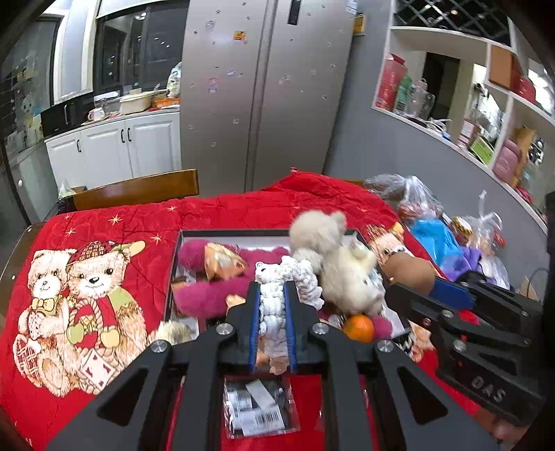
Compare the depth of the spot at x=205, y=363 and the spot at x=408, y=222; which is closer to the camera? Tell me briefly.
The spot at x=205, y=363, by the look of it.
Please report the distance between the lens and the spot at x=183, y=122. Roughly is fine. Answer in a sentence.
The camera is 0.95 meters from the spot at x=183, y=122.
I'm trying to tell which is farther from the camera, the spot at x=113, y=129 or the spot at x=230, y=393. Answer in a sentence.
The spot at x=113, y=129 is the more distant one.
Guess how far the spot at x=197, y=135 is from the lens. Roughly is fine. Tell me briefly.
Around 1.02 meters.
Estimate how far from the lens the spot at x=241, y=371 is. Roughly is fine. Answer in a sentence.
That's 0.07 meters.
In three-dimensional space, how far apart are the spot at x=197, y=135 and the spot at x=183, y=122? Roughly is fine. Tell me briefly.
Somewhere around 0.11 meters.
